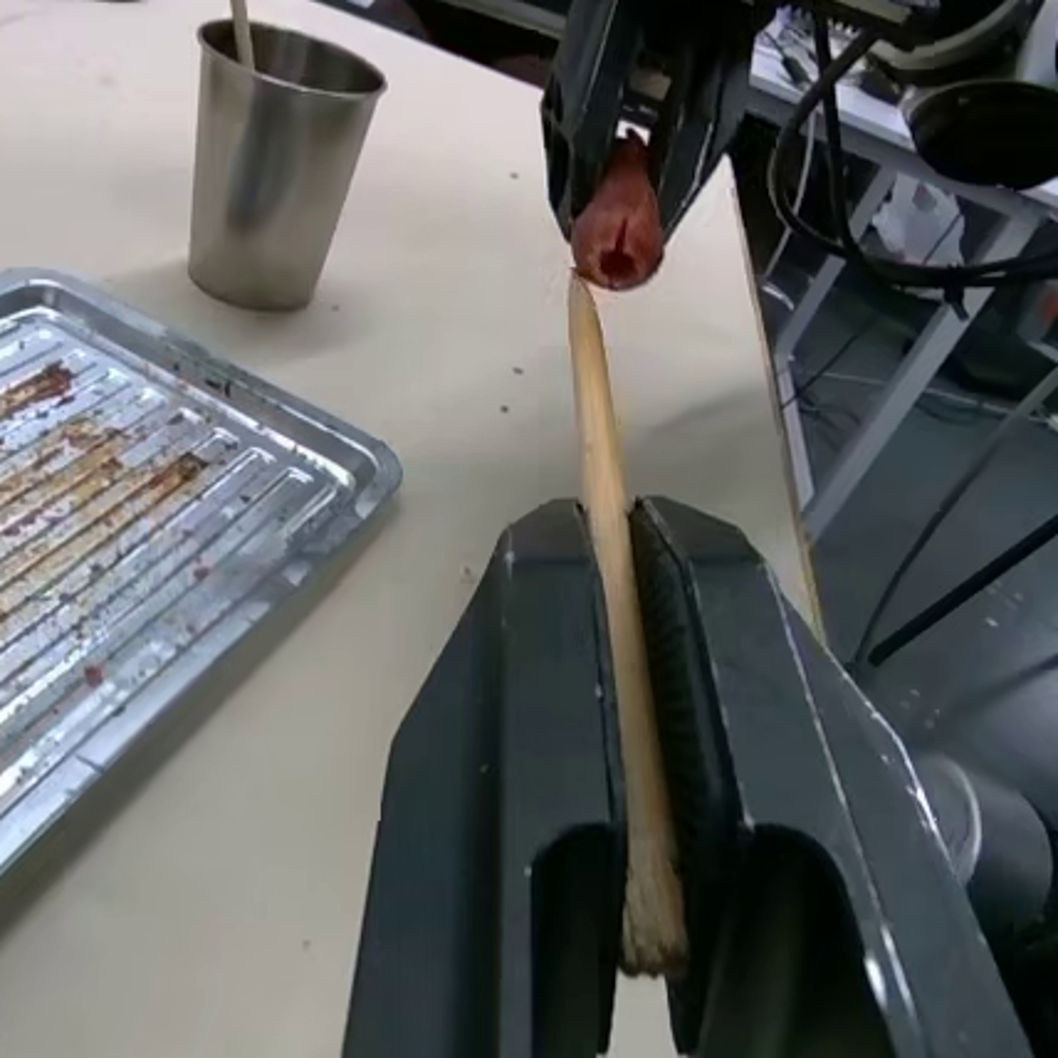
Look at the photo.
the grey metal cup at (283,129) max extent	10.1 cm
the grey metal cup at (283,129) width (real)	5.4 cm
real distance the grey metal cup at (283,129) to the wooden skewer at (651,923)	31.2 cm
distance camera to the grey metal cup at (283,129)	32.4 cm
